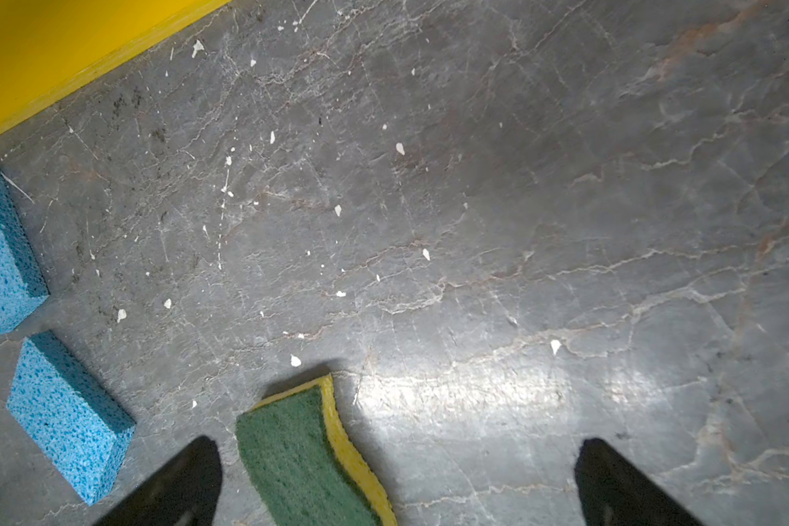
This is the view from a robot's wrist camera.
**If the blue sponge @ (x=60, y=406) were knocked straight sideways toward the farther of the photo's left and right edges, which edge would it head for, right or left?
[1] right
[2] left**
1

**If the blue sponge is pushed straight away from the scourer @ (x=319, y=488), which way does the blue sponge slide in the image, right or left?
[1] left
[2] right**
1

**Suppose the scourer stays put and the gripper edges right from the camera's view. Does the gap between them shrink?
[1] yes
[2] no**
2

